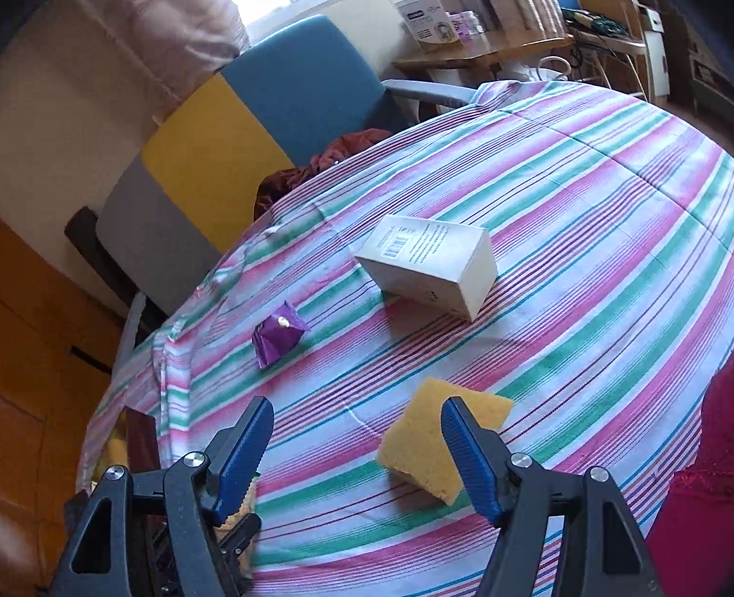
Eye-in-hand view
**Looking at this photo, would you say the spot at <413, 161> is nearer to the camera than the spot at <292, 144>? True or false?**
true

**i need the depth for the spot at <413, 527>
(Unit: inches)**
5.5

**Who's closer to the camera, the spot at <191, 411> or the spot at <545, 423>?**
spot at <545, 423>

